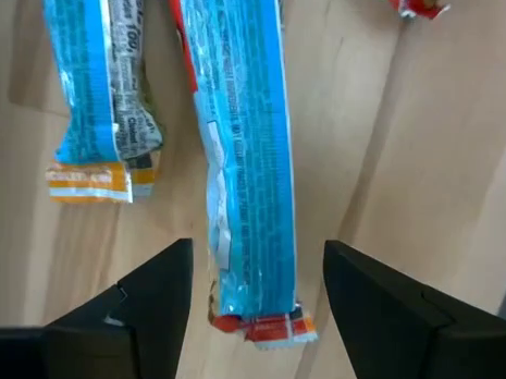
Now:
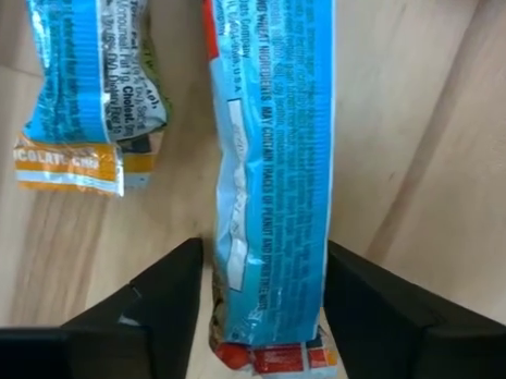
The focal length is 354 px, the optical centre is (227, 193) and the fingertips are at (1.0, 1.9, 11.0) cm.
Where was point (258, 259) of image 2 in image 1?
[239, 242]
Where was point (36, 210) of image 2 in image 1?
[64, 219]
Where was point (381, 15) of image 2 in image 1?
[324, 48]
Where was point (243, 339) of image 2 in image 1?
[234, 310]
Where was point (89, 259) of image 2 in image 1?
[107, 258]
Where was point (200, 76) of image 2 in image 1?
[187, 106]
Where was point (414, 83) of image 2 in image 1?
[357, 98]
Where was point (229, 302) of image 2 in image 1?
[221, 281]
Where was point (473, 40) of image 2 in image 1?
[401, 63]
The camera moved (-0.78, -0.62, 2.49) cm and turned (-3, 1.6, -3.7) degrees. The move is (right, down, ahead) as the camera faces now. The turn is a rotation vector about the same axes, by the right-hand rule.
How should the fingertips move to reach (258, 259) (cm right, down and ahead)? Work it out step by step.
Match in image 1: (239, 242)
Lens distortion: small
Without the rotation = (239, 242) rotated by (3, -1.6, 3.7) degrees = (227, 224)
Parallax in y = 224 - 259 = -35 px
Pixels from centre = 224 - 193 = 31 px
Depth = (focal length × move down - pixels from centre × move ahead) / parallax = (354 × (-0.62) - 31 × 2.49) / (-35) = (-219.48 - 77.19) / (-35) = -296.67 / (-35) = 8.5 cm
Right of the camera = (x - centre x) × depth / focal length = (258 - 227) × 8.5 / 354 = 0.7 cm
Down from the camera = (y - centre y) × depth / focal length = (259 - 193) × 8.5 / 354 = 1.6 cm
From the fingertips = (right, down, depth) - fingertips = (0.7, 1.6, 8.5) - (1.0, 1.9, 11.0) = (-0.3, -0.3, -2.5) cm
Would the fingertips close on that exact spot? maybe
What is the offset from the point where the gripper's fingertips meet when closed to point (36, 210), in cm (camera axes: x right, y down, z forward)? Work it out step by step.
Match in image 1: (64, 219)
Lens distortion: small
Without the rotation = (64, 219) rotated by (3, -1.6, 3.7) degrees = (51, 190)
Parallax in y = 190 - 210 = -20 px
Pixels from centre = 190 - 193 = -3 px
Depth = (focal length × move down - pixels from centre × move ahead) / parallax = (354 × (-0.62) - (-3) × 2.49) / (-20) = (-219.48 - (-7.47)) / (-20) = -212.01 / (-20) = 10.6 cm
Right of the camera = (x - centre x) × depth / focal length = (36 - 227) × 10.6 / 354 = -5.7 cm
Down from the camera = (y - centre y) × depth / focal length = (210 - 193) × 10.6 / 354 = 0.5 cm
From the fingertips = (right, down, depth) - fingertips = (-5.7, 0.5, 10.6) - (1.0, 1.9, 11.0) = (-6.7, -1.4, -0.4) cm
Would the fingertips close on that exact spot? no
